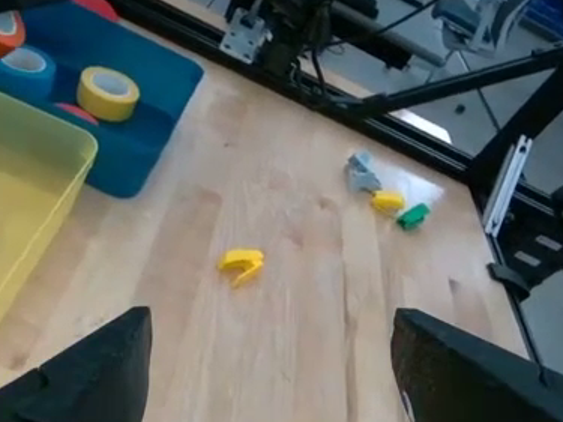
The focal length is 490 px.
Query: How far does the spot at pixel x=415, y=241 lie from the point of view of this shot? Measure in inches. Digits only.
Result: 24.1
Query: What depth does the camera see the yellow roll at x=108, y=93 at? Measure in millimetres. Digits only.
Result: 480
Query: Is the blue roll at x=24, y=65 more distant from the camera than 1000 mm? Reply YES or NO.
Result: NO
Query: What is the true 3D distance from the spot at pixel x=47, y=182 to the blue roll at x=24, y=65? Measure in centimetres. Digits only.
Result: 14.8
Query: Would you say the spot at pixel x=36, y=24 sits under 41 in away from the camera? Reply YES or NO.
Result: YES
